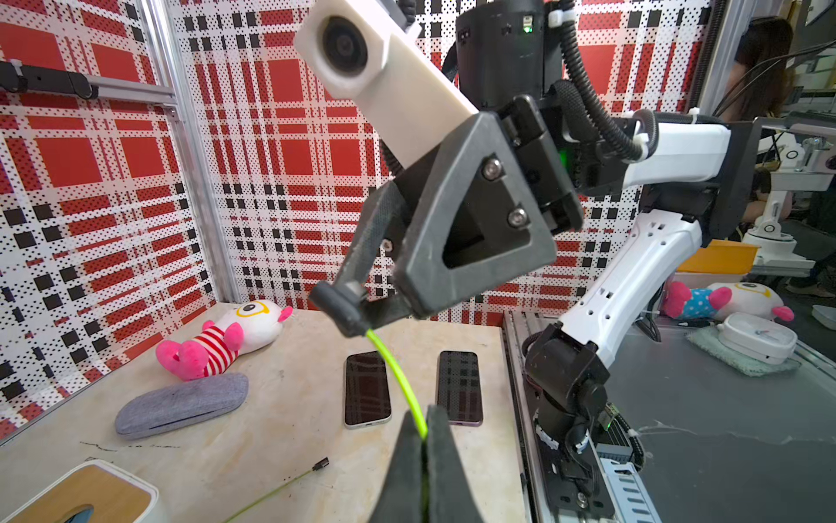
Q: What width must the gripper clear to close on the unplugged black phone located at 457,387? Give it in inches. No need to be exact. Don't use digits.
A: Three inches.
